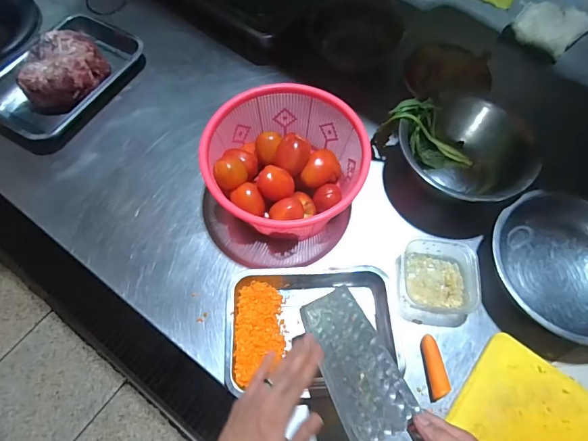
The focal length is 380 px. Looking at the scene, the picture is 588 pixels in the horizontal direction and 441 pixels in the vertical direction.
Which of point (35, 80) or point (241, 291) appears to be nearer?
point (241, 291)

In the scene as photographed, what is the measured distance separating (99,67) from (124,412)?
105.5cm

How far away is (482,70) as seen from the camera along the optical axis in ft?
2.459

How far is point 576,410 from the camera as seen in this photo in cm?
53.2

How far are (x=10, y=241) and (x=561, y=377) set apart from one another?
1.749 meters

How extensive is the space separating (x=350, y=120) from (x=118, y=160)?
428 millimetres

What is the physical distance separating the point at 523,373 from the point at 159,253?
59.3cm

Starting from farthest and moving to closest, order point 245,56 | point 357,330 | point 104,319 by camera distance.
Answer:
1. point 104,319
2. point 245,56
3. point 357,330

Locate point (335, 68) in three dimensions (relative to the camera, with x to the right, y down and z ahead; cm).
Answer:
(8.6, -31.4, 79.1)

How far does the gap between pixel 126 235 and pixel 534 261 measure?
69.1 cm

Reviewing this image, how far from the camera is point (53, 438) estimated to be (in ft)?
3.912

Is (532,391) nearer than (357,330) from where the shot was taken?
No

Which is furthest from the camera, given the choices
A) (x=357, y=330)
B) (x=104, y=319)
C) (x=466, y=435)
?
(x=104, y=319)

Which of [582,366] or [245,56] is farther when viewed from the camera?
[245,56]

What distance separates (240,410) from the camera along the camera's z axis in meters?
0.460

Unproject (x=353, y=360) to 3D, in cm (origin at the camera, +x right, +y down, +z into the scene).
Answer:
(6.9, 16.4, 44.9)

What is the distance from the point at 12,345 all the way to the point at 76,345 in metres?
0.209

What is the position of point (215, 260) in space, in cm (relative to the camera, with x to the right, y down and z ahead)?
(-13.3, 6.7, 64.4)

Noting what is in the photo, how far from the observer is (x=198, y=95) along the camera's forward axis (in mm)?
782

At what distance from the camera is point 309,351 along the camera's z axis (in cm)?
45.7

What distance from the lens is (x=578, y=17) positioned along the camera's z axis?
843mm

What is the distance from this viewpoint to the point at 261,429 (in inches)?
16.81

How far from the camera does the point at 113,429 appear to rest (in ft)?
3.992
